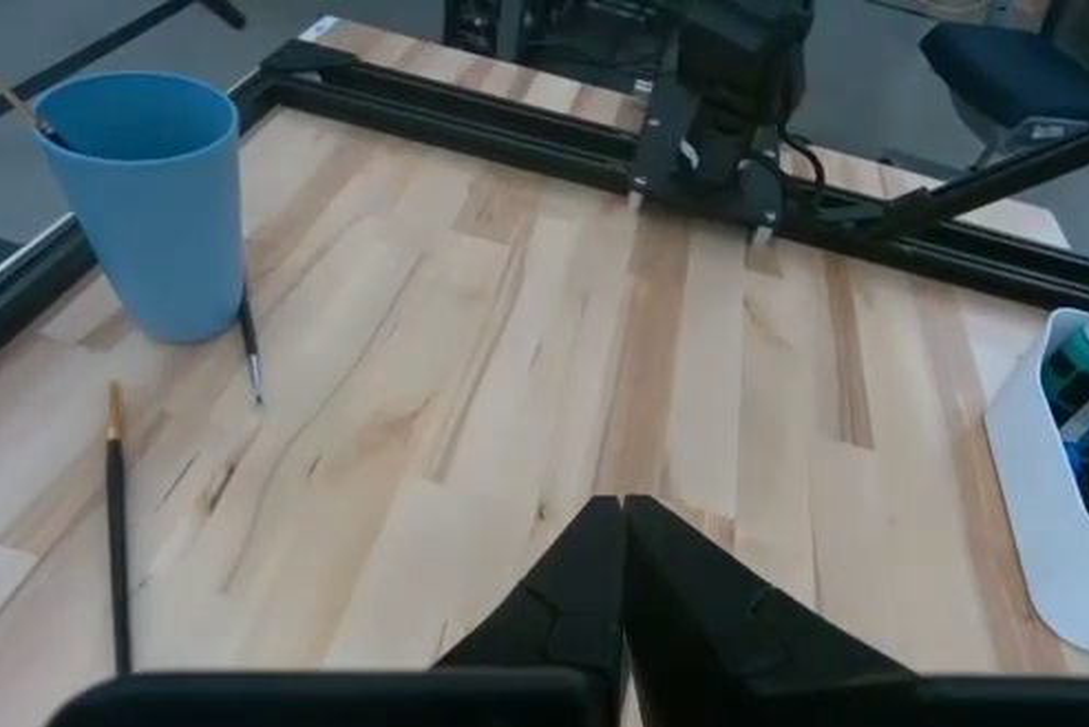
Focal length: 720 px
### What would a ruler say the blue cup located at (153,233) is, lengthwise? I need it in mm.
128

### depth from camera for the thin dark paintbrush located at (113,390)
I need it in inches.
14.6

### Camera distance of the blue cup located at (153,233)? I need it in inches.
13.1

